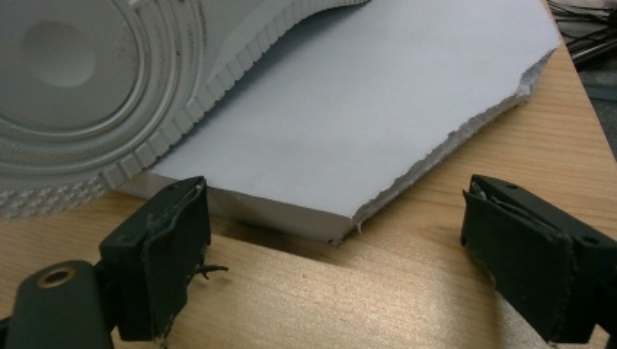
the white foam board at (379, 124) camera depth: 0.11 meters
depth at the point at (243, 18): 0.11 meters
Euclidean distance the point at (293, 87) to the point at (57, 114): 0.08 meters
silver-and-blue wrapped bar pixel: not visible
